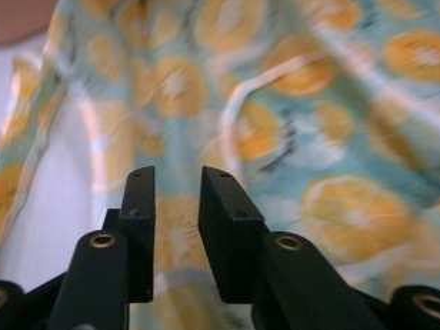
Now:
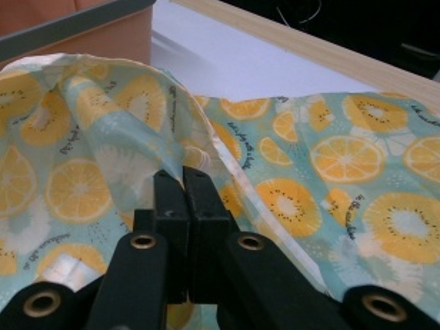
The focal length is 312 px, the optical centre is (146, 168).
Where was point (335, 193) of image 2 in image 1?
out of view
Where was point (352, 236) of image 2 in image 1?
out of view
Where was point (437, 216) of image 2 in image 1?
out of view
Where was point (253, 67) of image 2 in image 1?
out of view
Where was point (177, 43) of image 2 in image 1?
out of view
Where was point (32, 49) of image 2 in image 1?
out of view
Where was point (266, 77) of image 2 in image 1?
out of view
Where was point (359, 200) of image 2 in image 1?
out of view
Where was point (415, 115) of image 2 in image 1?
out of view
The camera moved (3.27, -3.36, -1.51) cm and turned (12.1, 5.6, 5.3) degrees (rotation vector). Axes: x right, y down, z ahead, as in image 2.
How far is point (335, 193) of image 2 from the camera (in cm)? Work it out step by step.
Match in image 1: out of view, so can't triangulate
Depth by eye ≈ 22.3 cm
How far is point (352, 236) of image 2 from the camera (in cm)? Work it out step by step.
Match in image 1: out of view, so can't triangulate
Depth by eye ≈ 20.0 cm
